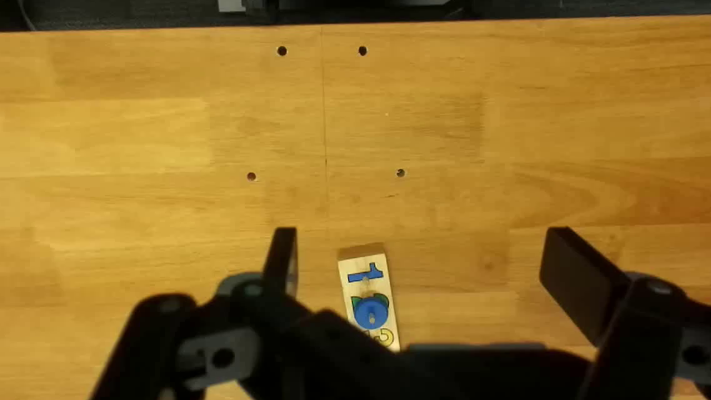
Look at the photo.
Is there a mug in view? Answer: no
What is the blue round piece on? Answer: a small pale wooden block
What's the camera depth reading for the point at (82, 52)? Answer: 45.0 cm.
What's the camera depth reading for the point at (488, 285)? Answer: 53.3 cm.
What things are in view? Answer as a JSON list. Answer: ["wooden tabletop", "pale wooden block", "blue round piece", "black gripper"]
Compute the depth of the wooden stand at pixel (352, 289) in camera coordinates. Answer: 52.3 cm.
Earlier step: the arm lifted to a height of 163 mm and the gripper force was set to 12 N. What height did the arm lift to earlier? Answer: The arm lifted to a height of 163 mm.
